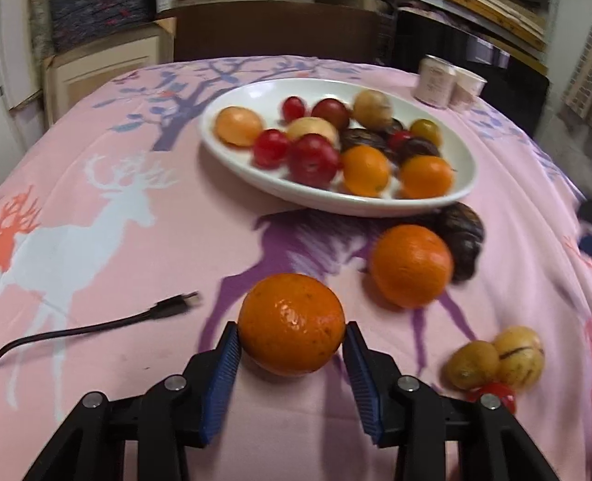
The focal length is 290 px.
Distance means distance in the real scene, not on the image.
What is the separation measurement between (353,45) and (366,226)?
1.121 meters

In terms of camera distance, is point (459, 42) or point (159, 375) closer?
point (159, 375)

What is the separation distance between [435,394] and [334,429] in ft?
0.206

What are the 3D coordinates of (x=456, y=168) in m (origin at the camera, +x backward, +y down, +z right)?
(-0.232, -0.070, 0.151)

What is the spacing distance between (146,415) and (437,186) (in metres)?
0.204

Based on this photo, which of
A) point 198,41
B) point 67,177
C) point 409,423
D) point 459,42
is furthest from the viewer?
point 459,42

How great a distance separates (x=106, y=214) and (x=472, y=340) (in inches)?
10.41

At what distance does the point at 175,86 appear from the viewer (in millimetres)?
372

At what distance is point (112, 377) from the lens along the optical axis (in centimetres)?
10.8

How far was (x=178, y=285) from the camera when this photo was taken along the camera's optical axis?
15.1 centimetres

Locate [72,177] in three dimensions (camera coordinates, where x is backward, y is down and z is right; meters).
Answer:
(-0.200, -0.063, -0.207)

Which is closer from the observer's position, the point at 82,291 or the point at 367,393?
the point at 367,393

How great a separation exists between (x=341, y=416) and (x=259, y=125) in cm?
21.9

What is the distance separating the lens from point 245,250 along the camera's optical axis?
6.83 inches

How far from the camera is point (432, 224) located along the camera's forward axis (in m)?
0.203

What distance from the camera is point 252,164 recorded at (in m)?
0.219

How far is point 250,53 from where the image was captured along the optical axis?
0.947 metres

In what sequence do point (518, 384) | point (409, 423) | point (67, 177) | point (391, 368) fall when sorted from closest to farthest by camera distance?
1. point (409, 423)
2. point (391, 368)
3. point (518, 384)
4. point (67, 177)

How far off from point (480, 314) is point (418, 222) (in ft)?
0.273

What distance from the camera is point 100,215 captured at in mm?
177

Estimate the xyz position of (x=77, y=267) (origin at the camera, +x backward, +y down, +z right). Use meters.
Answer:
(-0.146, 0.015, -0.142)

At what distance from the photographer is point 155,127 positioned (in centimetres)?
27.7
